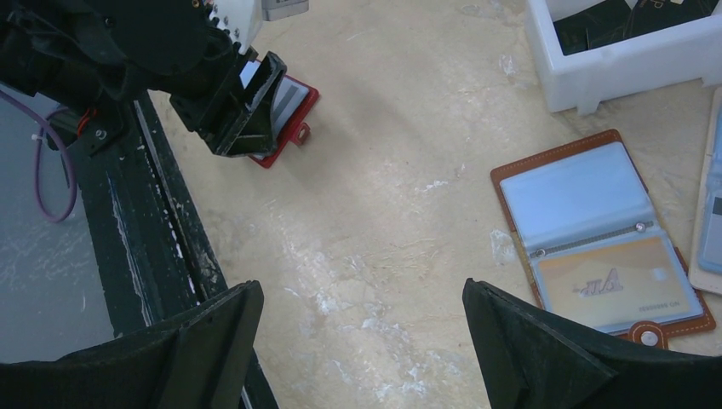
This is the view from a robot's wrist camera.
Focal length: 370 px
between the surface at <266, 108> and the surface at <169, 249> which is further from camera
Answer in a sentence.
The surface at <169, 249> is the more distant one.
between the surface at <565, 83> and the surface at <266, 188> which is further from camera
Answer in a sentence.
The surface at <266, 188> is the more distant one.
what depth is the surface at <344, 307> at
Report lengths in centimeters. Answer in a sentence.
It's about 33.9cm away.
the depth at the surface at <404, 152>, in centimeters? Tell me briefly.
Close to 36.0cm.
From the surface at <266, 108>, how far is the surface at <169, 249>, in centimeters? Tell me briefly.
Best guess: 20.9cm.
